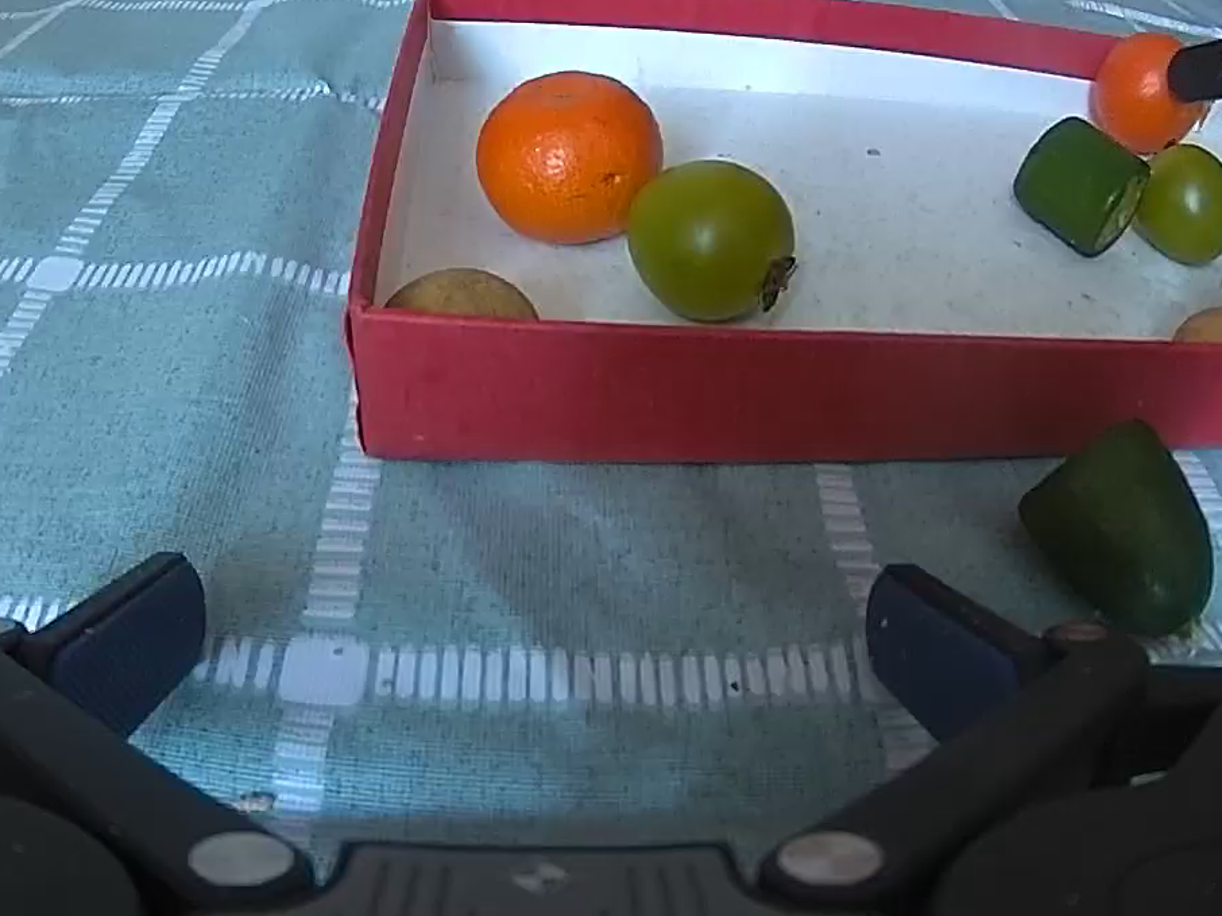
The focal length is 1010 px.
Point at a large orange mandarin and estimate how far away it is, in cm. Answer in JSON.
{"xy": [568, 155], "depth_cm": 22.1}
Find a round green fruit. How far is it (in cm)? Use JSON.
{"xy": [710, 240], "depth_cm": 20.2}
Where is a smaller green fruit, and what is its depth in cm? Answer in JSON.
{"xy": [1188, 203], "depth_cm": 24.4}
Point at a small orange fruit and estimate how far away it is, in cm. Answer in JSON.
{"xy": [1141, 92], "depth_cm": 29.4}
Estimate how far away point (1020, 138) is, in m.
0.314
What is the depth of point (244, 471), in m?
0.179
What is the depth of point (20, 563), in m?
0.156
